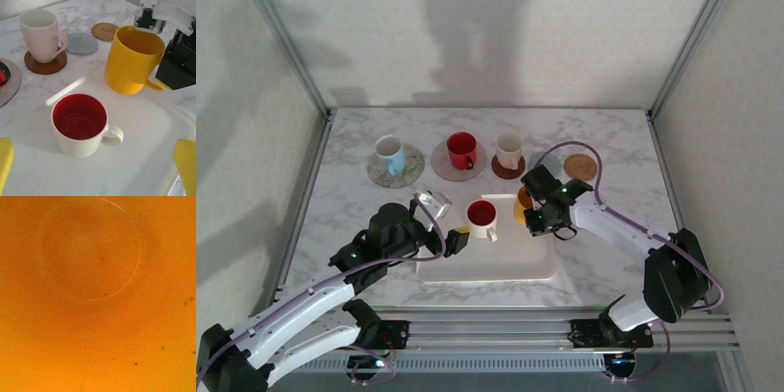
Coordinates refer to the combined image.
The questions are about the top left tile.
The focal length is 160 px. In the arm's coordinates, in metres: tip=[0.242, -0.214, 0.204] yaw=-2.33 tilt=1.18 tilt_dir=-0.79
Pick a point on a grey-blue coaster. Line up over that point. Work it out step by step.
Grey-blue coaster: pixel (81, 43)
Where the gripper would land: (81, 192)
Error right in the picture ≈ -0.023 m
Error up in the picture ≈ 0.377 m
Picture right, in the arm's axes = (cos(yaw), sin(yaw)) = (cos(-2.33), sin(-2.33)) = (-0.688, -0.725)
Picture up, in the arm's axes = (-sin(yaw), cos(yaw)) = (0.725, -0.688)
Move = error right × picture right + error up × picture up = -0.023 × (-0.688, -0.725) + 0.377 × (0.725, -0.688) = (0.289, -0.243) m
Goal = tip + move = (0.242, -0.214) + (0.289, -0.243) = (0.531, -0.457) m
Length of the move = √(0.289² + (-0.243)²) = 0.378 m
Lined up before the move (within 0.02 m)? 0.378 ≥ 0.02, so no
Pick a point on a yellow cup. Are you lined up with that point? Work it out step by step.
Yellow cup: pixel (135, 59)
Where the gripper would land: (81, 192)
Error right in the picture ≈ 0.063 m
Error up in the picture ≈ 0.150 m
Picture right, in the arm's axes = (cos(yaw), sin(yaw)) = (cos(-2.33), sin(-2.33)) = (-0.688, -0.725)
Picture up, in the arm's axes = (-sin(yaw), cos(yaw)) = (0.725, -0.688)
Move = error right × picture right + error up × picture up = 0.063 × (-0.688, -0.725) + 0.150 × (0.725, -0.688) = (0.065, -0.149) m
Goal = tip + move = (0.242, -0.214) + (0.065, -0.149) = (0.307, -0.363) m
Length of the move = √(0.065² + (-0.149)²) = 0.163 m
Lined up (within 0.02 m)? 0.163 ≥ 0.02, so no
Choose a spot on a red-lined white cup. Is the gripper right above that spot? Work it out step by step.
Red-lined white cup: pixel (80, 124)
Where the gripper would land: (81, 192)
Error right in the picture ≈ -0.009 m
Error up in the picture ≈ 0.111 m
Picture right, in the arm's axes = (cos(yaw), sin(yaw)) = (cos(-2.33), sin(-2.33)) = (-0.688, -0.725)
Picture up, in the arm's axes = (-sin(yaw), cos(yaw)) = (0.725, -0.688)
Move = error right × picture right + error up × picture up = -0.009 × (-0.688, -0.725) + 0.111 × (0.725, -0.688) = (0.087, -0.070) m
Goal = tip + move = (0.242, -0.214) + (0.087, -0.070) = (0.329, -0.284) m
Length of the move = √(0.087² + (-0.070)²) = 0.112 m
Lined up (within 0.02 m)? 0.112 ≥ 0.02, so no
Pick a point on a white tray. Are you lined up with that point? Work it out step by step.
White tray: pixel (153, 134)
Where the gripper would land: (81, 192)
Error right in the picture ≈ 0.136 m
Error up in the picture ≈ 0.102 m
Picture right, in the arm's axes = (cos(yaw), sin(yaw)) = (cos(-2.33), sin(-2.33)) = (-0.688, -0.725)
Picture up, in the arm's axes = (-sin(yaw), cos(yaw)) = (0.725, -0.688)
Move = error right × picture right + error up × picture up = 0.136 × (-0.688, -0.725) + 0.102 × (0.725, -0.688) = (-0.020, -0.169) m
Goal = tip + move = (0.242, -0.214) + (-0.020, -0.169) = (0.222, -0.383) m
Length of the move = √((-0.020)² + (-0.169)²) = 0.170 m
Lined up (within 0.02 m)? 0.170 ≥ 0.02, so no
